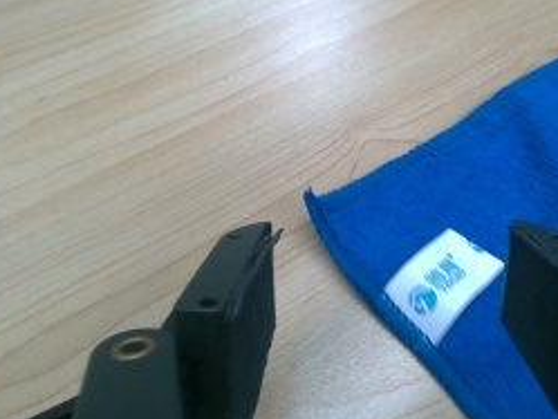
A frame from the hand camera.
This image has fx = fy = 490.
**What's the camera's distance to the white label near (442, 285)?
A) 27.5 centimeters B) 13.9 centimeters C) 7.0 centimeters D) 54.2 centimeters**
B)

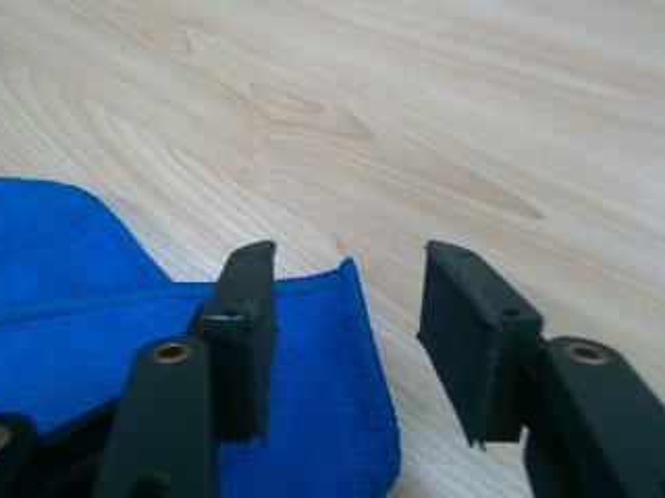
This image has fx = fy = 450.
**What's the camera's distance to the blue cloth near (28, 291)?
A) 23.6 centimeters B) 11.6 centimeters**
B)

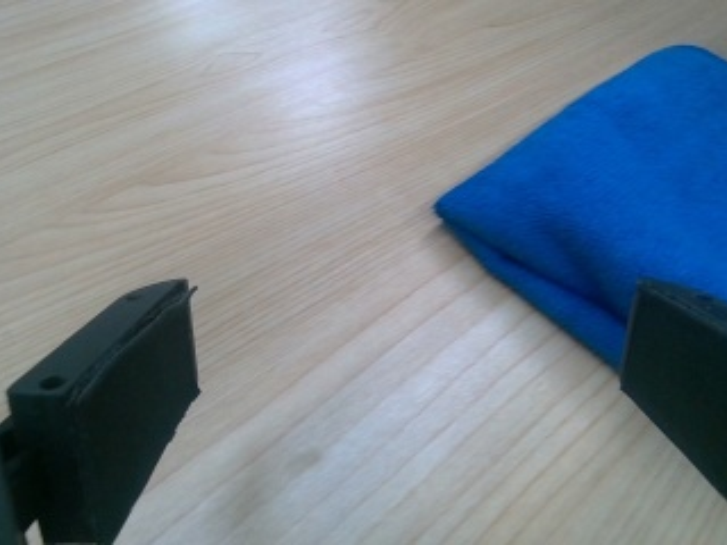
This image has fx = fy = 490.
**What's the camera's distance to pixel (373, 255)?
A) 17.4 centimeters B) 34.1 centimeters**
A)

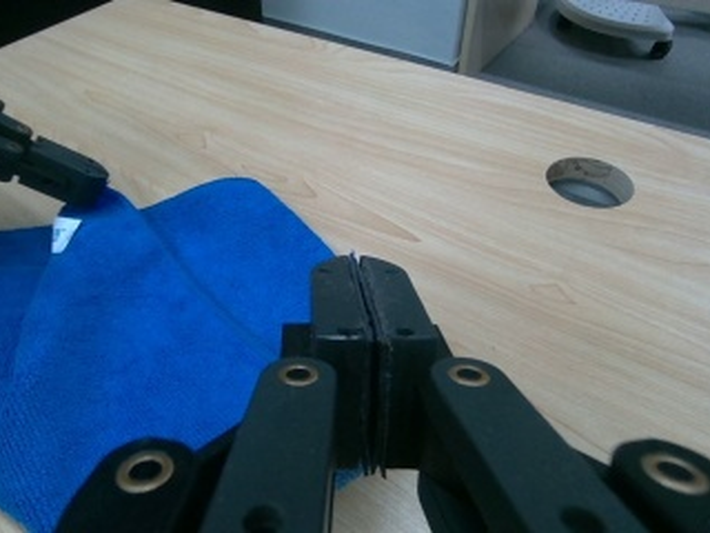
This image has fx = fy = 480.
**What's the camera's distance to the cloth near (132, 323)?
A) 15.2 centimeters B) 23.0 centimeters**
B)

